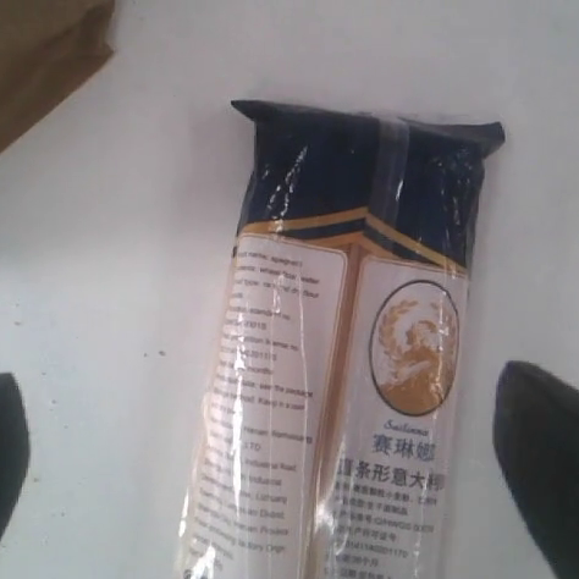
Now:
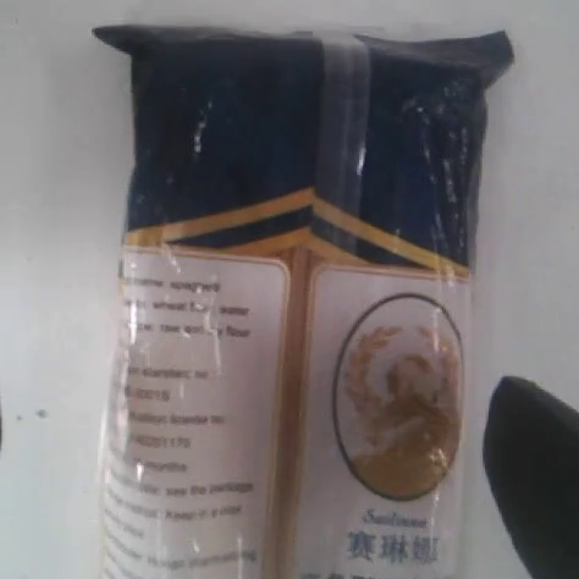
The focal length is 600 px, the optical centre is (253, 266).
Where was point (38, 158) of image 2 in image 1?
[177, 180]
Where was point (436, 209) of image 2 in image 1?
[446, 228]
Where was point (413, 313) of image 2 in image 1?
[427, 293]
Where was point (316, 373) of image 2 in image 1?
[361, 324]
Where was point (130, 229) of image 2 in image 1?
[247, 223]
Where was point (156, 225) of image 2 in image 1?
[265, 221]
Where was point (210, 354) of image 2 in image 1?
[293, 305]
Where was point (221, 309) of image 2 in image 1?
[302, 278]
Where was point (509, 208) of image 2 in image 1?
[499, 241]
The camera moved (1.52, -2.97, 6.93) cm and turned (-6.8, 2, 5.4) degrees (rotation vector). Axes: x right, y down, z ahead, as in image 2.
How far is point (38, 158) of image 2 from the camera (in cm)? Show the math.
Match in image 1: (177, 180)
Lens distortion: small
Without the rotation = (177, 180) rotated by (6.8, -2, -5.4) degrees = (142, 114)
Parallax in x = 142 - 38 = 104 px
Pixels from centre = 142 - 253 = -111 px
Depth = (focal length * move right - pixels from centre * move ahead) / parallax = (600 * 1.52 - (-111) * 6.93) / 104 = (912 - (-769.23)) / 104 = 1681.23 / 104 = 16.2 cm
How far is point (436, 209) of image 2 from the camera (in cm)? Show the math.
Match in image 1: (446, 228)
Lens distortion: small
Without the rotation = (446, 228) rotated by (6.8, -2, -5.4) degrees = (418, 139)
Parallax in y = 139 - 209 = -70 px
Pixels from centre = 139 - 266 = -127 px
Depth = (focal length * move down - pixels from centre * move ahead) / parallax = (600 * (-2.97) - (-127) * 6.93) / (-70) = (-1782 - (-880.11)) / (-70) = -901.89 / (-70) = 12.9 cm
